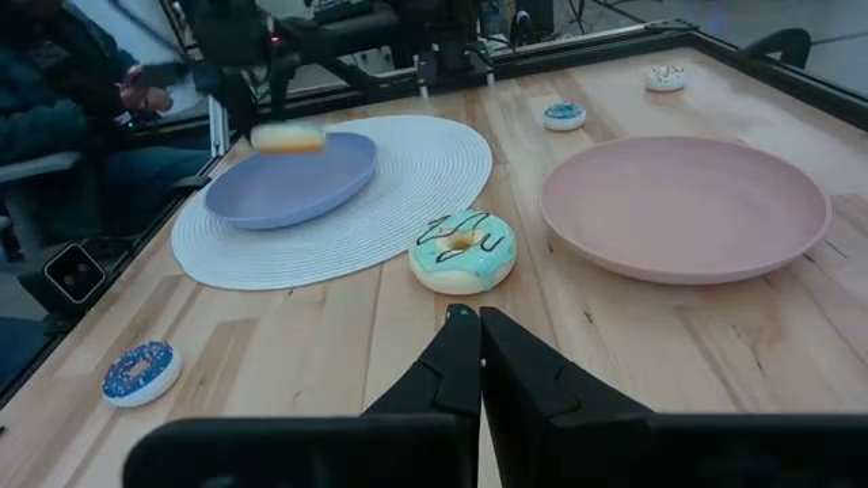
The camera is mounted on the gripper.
| the smooth lavender dish at (293, 183) left/right of gripper | left |
| the smooth lavender dish at (293, 183) along-axis distance ahead of gripper (mm) | 406 |
